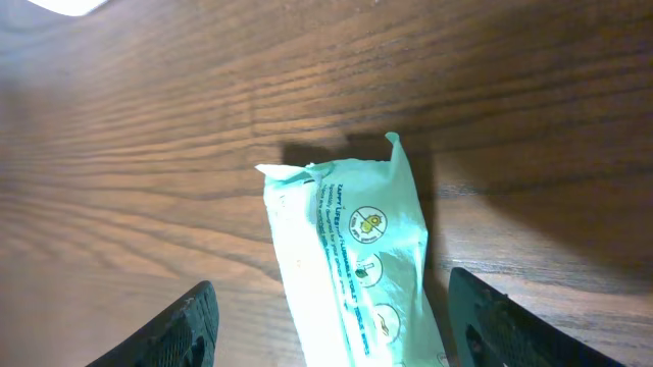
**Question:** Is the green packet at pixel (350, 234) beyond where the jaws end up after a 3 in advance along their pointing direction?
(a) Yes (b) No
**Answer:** b

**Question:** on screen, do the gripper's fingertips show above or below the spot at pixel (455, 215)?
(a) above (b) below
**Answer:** b

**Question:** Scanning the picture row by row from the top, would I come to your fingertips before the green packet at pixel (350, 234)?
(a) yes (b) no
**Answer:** b

